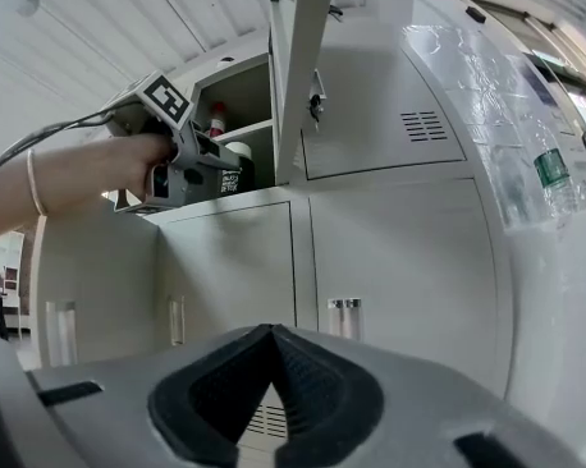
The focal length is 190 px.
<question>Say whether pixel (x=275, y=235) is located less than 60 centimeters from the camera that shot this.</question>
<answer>Yes</answer>
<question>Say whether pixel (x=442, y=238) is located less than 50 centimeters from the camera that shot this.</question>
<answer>Yes</answer>
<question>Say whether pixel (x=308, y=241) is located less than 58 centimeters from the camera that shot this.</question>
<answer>Yes</answer>
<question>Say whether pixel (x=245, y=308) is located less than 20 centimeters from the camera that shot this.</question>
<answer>No</answer>
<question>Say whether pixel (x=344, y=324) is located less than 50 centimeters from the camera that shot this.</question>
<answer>Yes</answer>
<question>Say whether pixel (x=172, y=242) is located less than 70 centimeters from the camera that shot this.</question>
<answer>Yes</answer>
